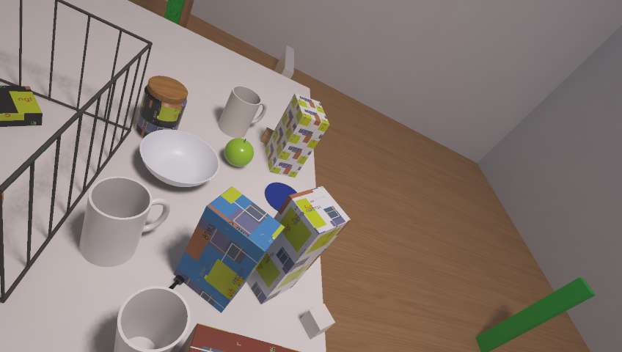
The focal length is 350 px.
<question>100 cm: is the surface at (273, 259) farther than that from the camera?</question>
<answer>no</answer>
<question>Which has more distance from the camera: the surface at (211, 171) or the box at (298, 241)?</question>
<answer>The surface at (211, 171).</answer>
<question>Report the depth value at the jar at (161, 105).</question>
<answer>Approximately 64.0 cm.</answer>
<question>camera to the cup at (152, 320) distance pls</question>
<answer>Its depth is about 42.4 cm.</answer>
